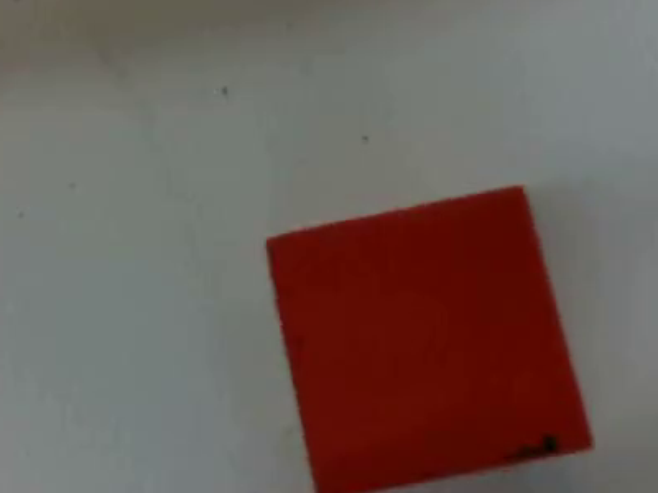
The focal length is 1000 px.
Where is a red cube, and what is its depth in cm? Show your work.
Pixel: (425, 344)
Edges: (401, 208), (455, 474)
Span in pixels = √((455 - 401)² + (474 - 208)²) = 271 px
True span ≈ 4.8 cm
Distance = focal length × true span / span in pixels = 1000 × 4.8 / 271 = 17.7 cm
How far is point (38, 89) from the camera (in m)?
0.24
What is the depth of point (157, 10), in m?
0.24
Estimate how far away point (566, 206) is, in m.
0.23
